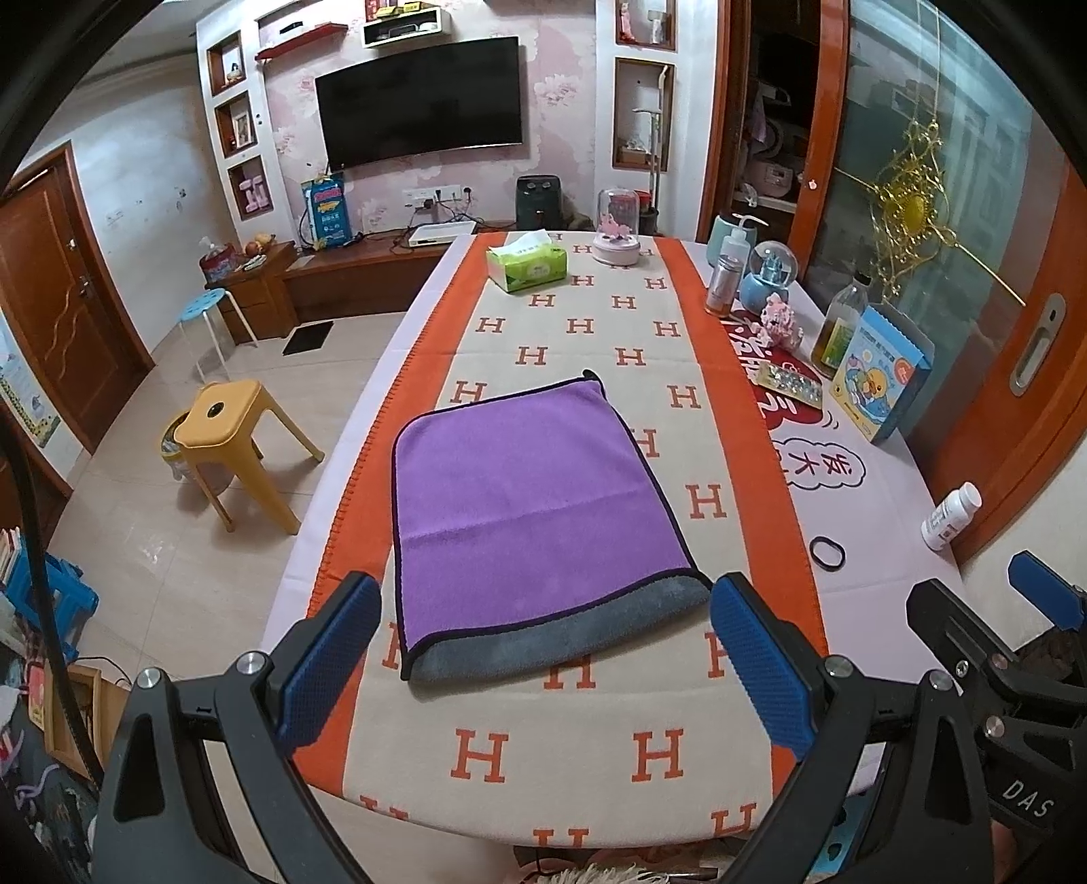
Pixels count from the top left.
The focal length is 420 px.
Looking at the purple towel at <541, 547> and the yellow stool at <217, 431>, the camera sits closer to the purple towel.
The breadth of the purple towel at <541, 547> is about 29.3 cm.
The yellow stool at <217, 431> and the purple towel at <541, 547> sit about 113.3 cm from each other.
